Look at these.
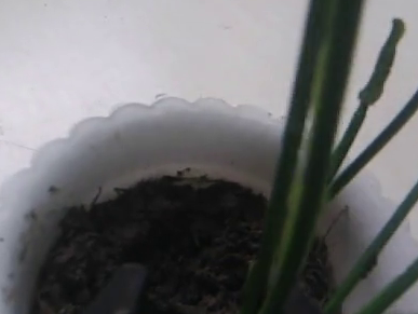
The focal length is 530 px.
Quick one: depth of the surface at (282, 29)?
0.288 m
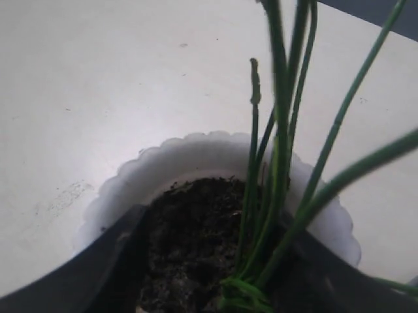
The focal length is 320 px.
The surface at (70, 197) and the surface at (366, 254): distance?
0.211 m
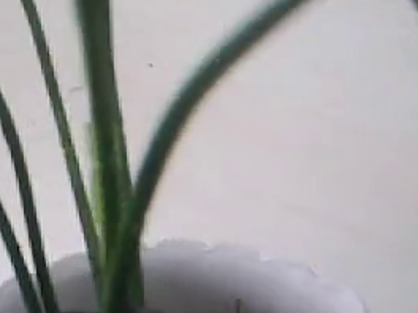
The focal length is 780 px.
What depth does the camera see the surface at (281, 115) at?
0.330 m
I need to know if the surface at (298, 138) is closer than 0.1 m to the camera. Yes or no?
no
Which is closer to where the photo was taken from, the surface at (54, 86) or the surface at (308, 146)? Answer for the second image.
the surface at (308, 146)
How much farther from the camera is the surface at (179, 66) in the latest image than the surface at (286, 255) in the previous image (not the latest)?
0.285 m
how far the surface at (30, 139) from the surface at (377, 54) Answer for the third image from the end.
0.186 m
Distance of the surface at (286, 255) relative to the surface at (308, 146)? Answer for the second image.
0.184 m
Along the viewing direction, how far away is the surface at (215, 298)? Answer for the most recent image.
0.162 m
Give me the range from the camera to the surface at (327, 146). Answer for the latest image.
0.309 m
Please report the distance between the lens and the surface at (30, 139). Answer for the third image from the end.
0.225 m
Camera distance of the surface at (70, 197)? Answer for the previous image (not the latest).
0.247 m
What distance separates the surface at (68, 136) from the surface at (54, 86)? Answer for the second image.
0.079 m
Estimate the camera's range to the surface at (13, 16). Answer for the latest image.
0.455 m
